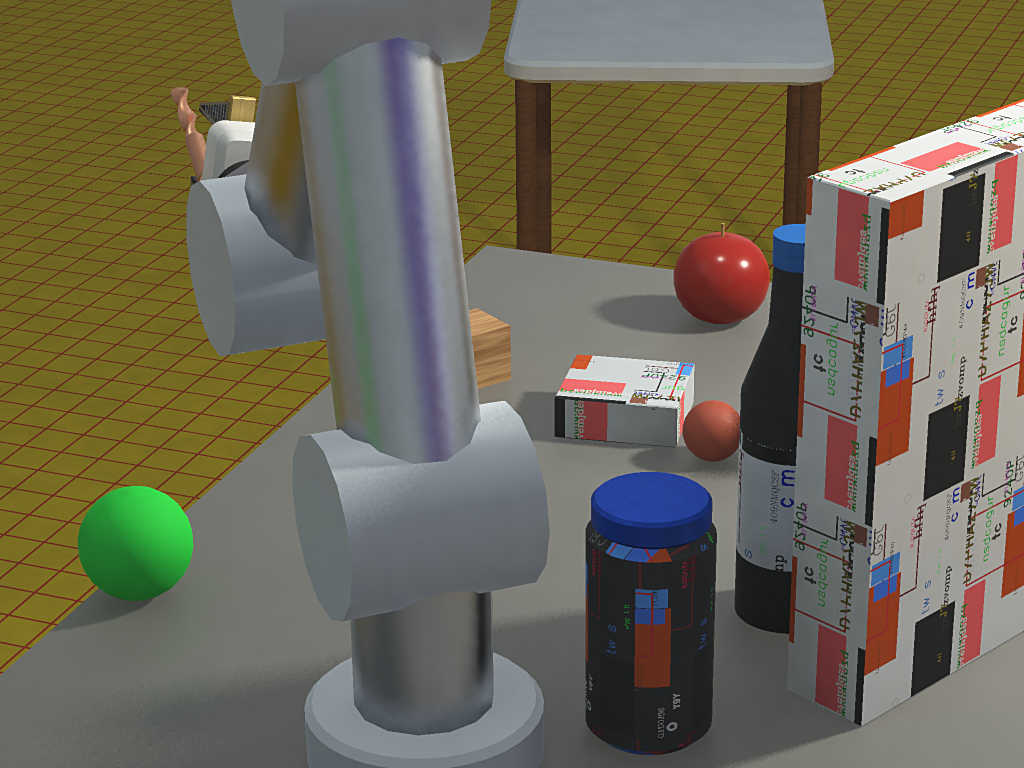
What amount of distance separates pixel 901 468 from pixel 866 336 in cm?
8.0

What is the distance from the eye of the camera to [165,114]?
458.0cm

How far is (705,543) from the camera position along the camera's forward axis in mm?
1244

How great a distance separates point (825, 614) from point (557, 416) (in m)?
0.373

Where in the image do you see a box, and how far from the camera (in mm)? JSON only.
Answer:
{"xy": [624, 400], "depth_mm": 1623}

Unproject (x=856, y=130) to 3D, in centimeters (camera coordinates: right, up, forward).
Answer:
(62.3, 45.8, 444.9)

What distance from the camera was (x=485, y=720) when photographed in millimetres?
1250

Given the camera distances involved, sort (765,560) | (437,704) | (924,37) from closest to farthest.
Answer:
(437,704) < (765,560) < (924,37)

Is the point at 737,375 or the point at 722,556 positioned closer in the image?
the point at 722,556

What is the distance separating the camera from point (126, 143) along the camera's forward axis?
4426 millimetres

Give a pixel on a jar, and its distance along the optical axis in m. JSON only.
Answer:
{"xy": [650, 613], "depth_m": 1.242}

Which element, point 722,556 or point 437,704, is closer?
point 437,704

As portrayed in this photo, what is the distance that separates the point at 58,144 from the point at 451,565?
336.7 centimetres

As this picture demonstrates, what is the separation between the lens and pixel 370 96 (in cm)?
115.4

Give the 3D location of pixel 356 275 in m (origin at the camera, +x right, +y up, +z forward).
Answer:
(-0.074, 0.052, 1.173)

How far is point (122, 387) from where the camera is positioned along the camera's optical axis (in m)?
3.435

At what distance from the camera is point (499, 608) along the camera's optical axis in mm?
1428

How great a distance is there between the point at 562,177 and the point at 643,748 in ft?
9.860

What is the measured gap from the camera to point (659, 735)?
1.272 m
